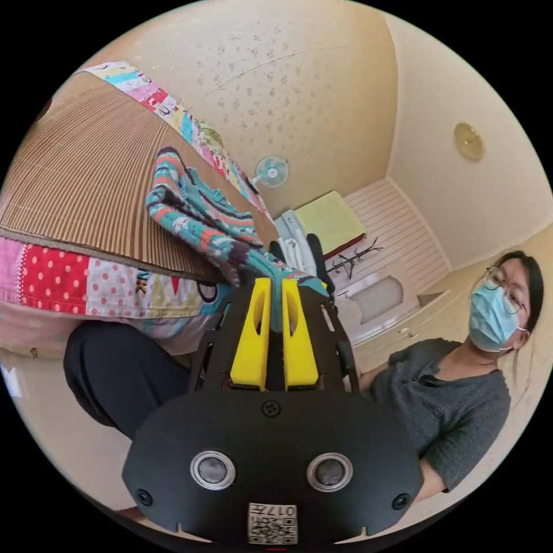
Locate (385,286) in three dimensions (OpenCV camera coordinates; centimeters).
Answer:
(222.2, 8.2, 296.0)

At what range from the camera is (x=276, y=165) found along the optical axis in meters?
1.756

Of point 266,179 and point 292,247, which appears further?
point 266,179

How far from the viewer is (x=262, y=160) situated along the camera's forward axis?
5.610 ft

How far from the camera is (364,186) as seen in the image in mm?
3169

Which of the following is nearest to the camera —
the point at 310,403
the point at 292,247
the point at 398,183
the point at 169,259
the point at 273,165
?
the point at 310,403

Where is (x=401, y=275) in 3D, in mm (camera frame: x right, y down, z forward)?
(2600, -147, 2844)

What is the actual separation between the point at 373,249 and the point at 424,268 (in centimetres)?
127.0

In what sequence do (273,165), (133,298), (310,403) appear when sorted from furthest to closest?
(273,165)
(133,298)
(310,403)

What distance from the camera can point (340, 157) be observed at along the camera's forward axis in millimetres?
2214

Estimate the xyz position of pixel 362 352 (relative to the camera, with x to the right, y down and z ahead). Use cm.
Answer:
(107.8, 90.1, 182.0)

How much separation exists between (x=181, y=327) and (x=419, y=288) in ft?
13.101

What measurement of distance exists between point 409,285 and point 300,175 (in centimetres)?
306.5

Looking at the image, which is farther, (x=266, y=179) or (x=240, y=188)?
(x=266, y=179)

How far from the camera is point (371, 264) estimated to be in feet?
10.014

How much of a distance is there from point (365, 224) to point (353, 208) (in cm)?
45.5

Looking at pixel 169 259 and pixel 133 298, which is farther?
pixel 169 259

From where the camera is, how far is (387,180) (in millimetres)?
2944

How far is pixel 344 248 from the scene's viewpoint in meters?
3.126

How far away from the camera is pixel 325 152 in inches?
81.13

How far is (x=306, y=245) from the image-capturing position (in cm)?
119.4

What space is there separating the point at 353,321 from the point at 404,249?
1927 mm

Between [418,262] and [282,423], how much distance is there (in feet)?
13.262
